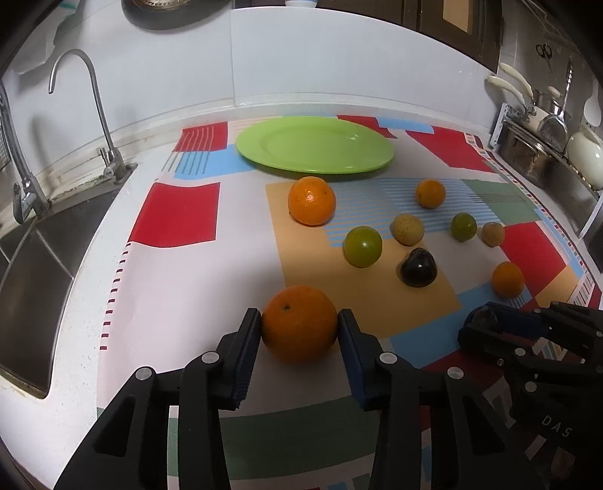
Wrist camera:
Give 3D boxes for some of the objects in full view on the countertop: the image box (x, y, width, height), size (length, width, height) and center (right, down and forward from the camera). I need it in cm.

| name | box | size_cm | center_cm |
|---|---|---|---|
| green round fruit | [344, 226, 39, 42] | [2.6, 2.1, 2.4] | [4.3, 0.4, 16.2] |

